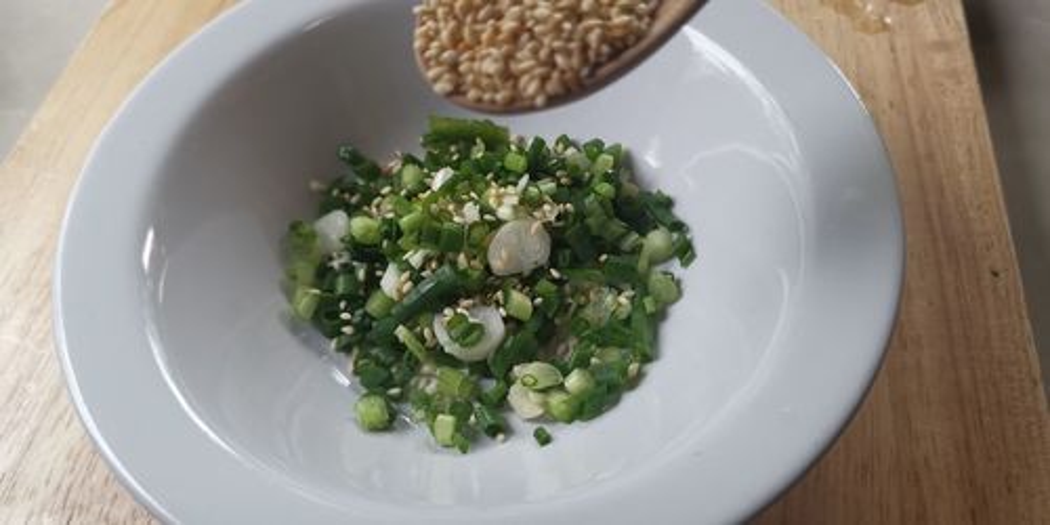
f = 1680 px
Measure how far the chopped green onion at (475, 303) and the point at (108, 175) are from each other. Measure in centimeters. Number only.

7.8

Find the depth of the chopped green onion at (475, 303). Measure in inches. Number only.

13.6

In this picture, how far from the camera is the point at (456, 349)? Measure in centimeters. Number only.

34.1

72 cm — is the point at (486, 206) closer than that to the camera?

Yes.

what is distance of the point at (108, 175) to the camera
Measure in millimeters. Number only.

336

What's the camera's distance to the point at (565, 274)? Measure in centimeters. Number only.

35.1

